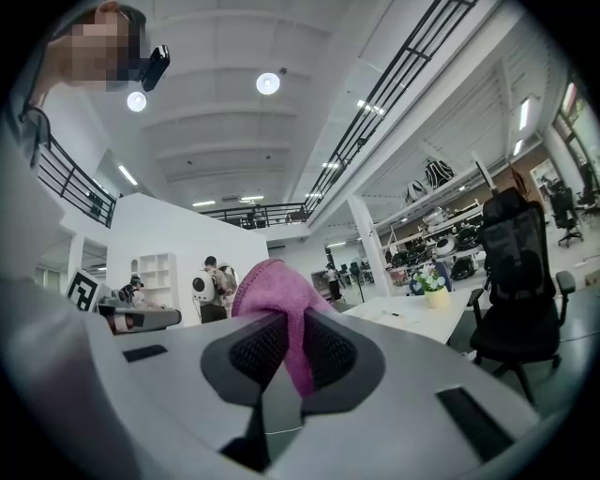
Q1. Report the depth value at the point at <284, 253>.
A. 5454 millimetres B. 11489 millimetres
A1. A

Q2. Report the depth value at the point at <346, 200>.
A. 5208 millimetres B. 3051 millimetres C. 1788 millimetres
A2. B

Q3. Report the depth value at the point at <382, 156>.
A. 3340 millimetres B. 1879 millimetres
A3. B

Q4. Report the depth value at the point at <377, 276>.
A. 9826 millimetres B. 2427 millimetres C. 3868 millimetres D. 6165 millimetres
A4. B

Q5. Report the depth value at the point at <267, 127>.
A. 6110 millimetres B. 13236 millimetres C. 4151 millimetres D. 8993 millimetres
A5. C

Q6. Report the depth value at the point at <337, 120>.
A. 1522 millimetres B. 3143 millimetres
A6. B

